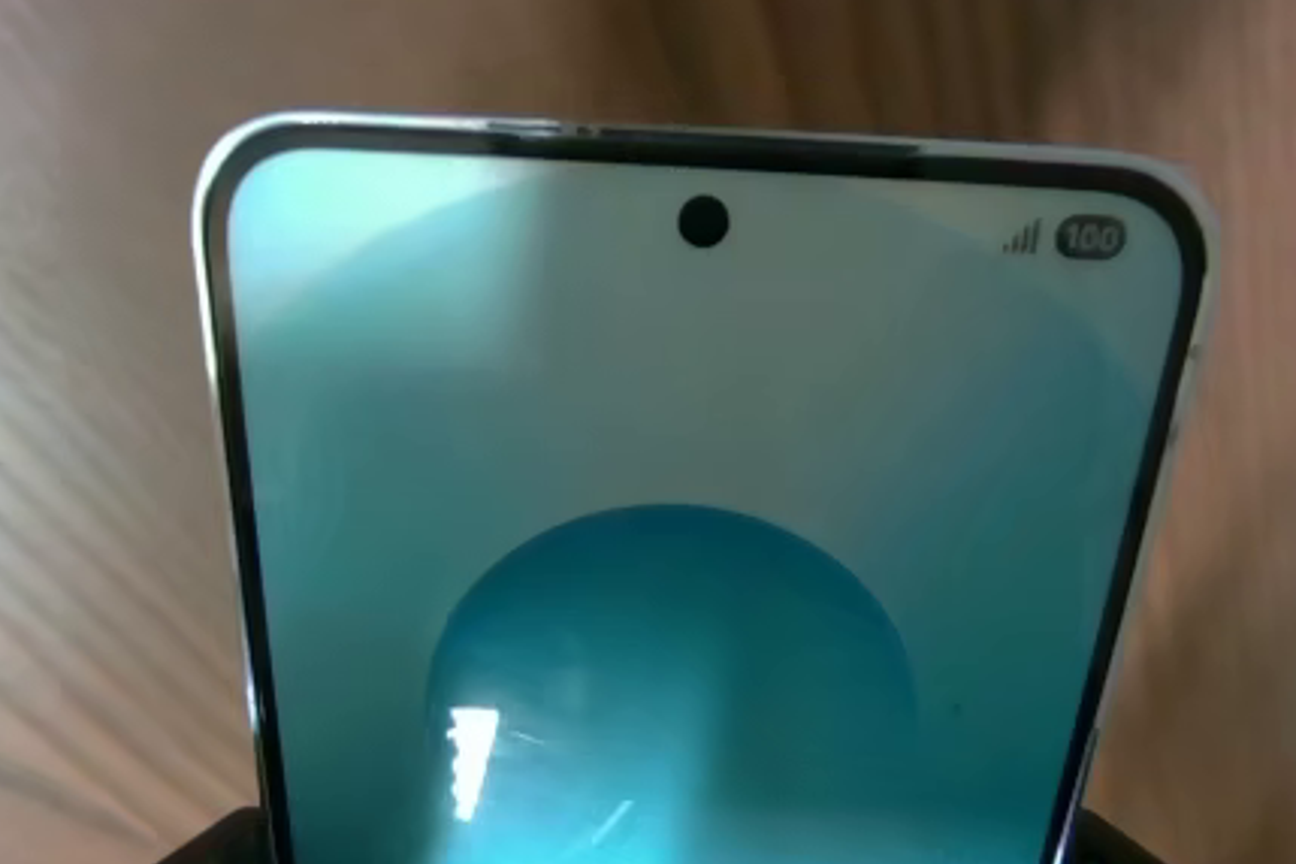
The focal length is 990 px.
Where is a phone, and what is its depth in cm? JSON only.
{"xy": [696, 403], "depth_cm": 7.3}
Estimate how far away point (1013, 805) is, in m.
0.084
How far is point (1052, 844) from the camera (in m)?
0.085
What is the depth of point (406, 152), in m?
0.067
